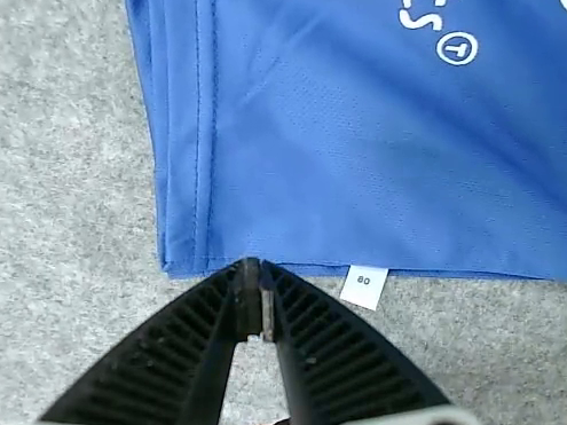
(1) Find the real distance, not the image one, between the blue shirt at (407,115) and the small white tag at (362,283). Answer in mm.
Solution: My estimate is 69mm.
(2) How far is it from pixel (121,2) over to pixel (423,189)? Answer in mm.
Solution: Around 125mm, point to point.
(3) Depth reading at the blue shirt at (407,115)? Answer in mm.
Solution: It's about 183mm away.
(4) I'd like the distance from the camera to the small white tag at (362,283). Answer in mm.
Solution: I'd estimate 209mm.
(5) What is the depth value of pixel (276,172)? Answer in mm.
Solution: Pixel (276,172) sits about 194mm away.
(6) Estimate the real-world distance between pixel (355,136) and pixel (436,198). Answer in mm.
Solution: Looks like 38mm.
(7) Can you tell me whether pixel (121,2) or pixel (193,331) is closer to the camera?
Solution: Pixel (193,331) is nearer.
